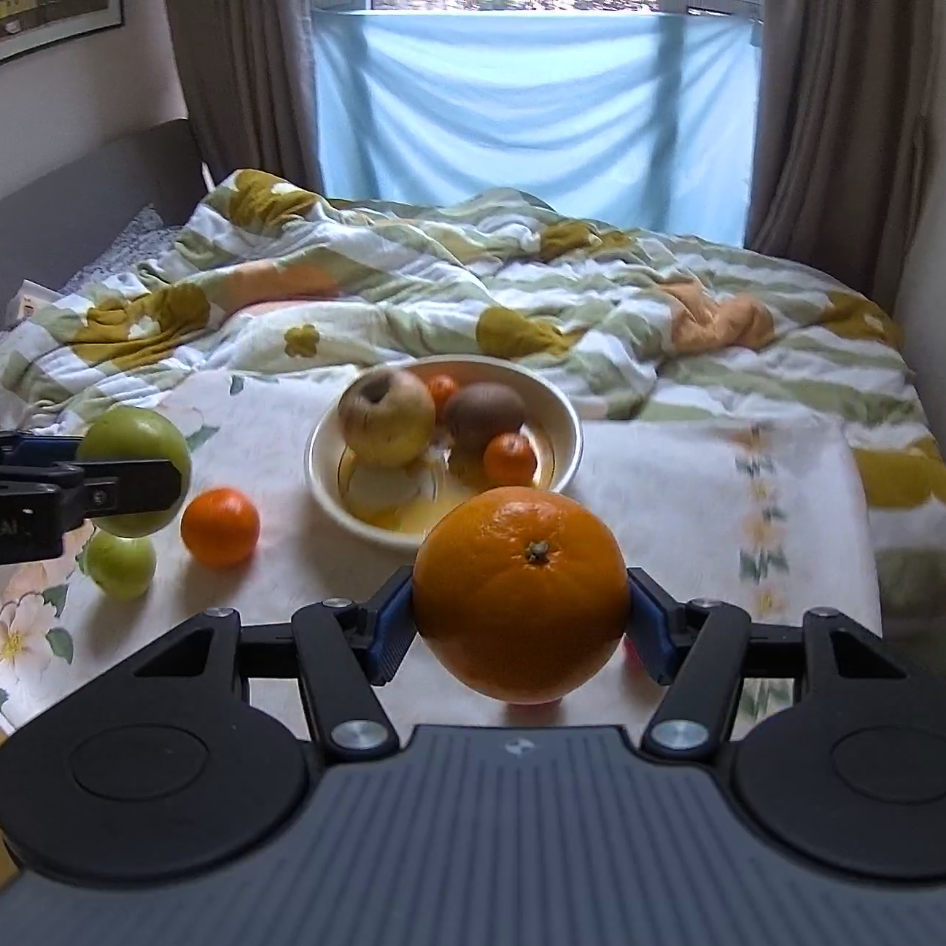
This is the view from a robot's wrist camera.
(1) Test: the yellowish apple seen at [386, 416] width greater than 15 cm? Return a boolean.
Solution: False
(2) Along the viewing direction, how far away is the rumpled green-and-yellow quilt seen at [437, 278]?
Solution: 96.5 cm
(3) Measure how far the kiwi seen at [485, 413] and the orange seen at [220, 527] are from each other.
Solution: 19.8 cm
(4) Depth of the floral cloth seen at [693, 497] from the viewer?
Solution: 37.6 cm
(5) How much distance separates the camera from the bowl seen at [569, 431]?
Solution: 38.8 cm
